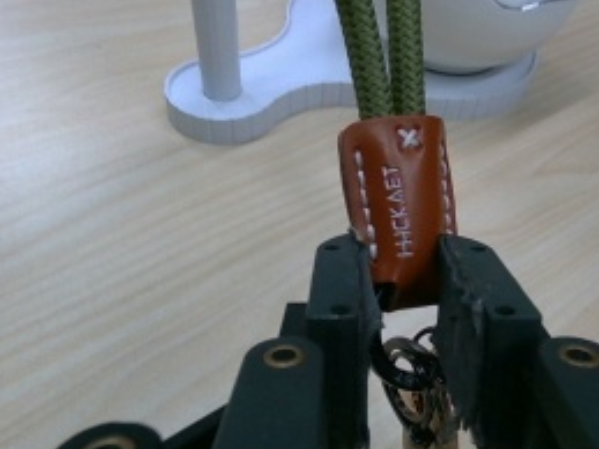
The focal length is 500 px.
Give a pixel on an orange leather tag, and its distance along the optical axis in inches. -> (401, 200), 3.5 inches
The spot at pixel (193, 241) — depth, in inches? -> Depth: 8.8 inches.
What is the distance between the camera and the spot at pixel (271, 214), in inches? -> Somewhere near 9.3 inches.
